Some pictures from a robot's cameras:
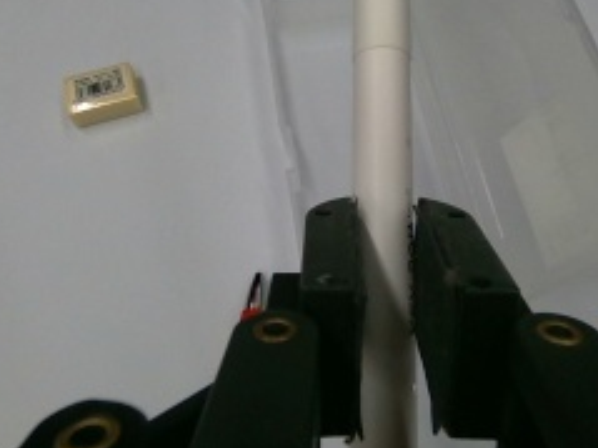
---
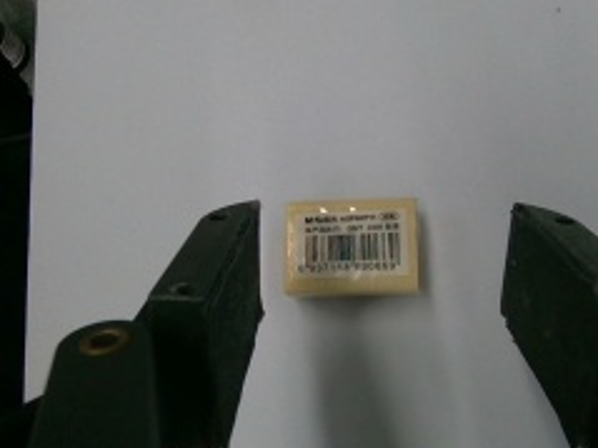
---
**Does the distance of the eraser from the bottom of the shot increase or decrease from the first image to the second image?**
decrease

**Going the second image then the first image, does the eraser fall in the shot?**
no

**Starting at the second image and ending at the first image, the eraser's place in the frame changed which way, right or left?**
left

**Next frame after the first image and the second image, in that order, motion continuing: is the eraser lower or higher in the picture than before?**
lower

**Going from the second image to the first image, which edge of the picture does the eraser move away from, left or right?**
right

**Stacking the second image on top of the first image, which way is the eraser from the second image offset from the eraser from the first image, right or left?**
right

